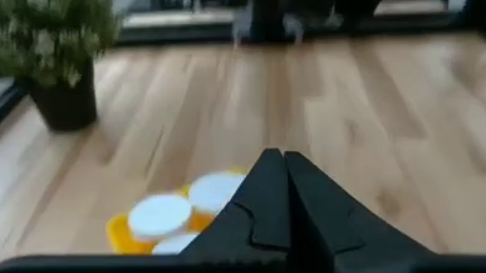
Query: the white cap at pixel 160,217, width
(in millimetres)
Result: around 43mm
